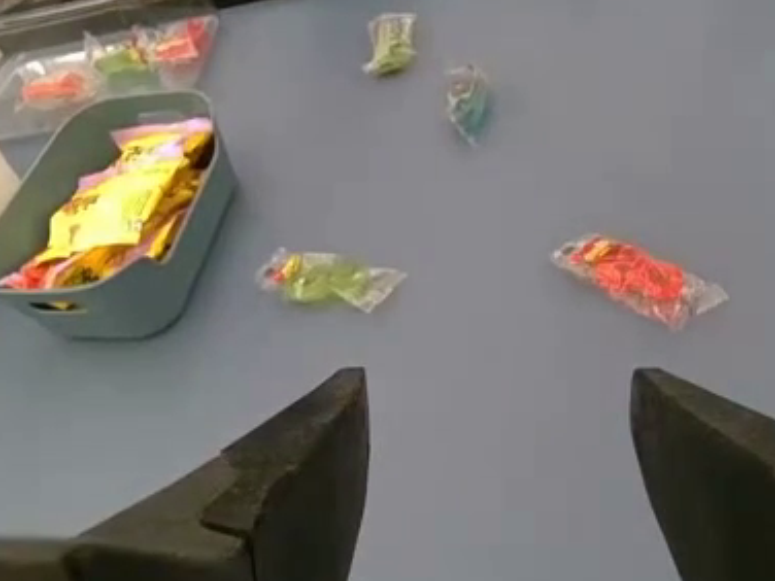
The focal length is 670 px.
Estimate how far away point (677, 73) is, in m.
0.422
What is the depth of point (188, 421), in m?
0.333
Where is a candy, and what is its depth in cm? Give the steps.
Pixel: (644, 281)
Edges: (565, 243), (704, 312)
Apparent size = sqrt((704 - 565)^2 + (312 - 243)^2) = 155 px
Actual size: about 7.7 cm
Distance = focal length * actual size / apparent size = 670 * 7.7 / 155 = 33.3 cm
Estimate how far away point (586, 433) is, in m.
0.289
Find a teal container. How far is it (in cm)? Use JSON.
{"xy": [126, 308], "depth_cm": 34.7}
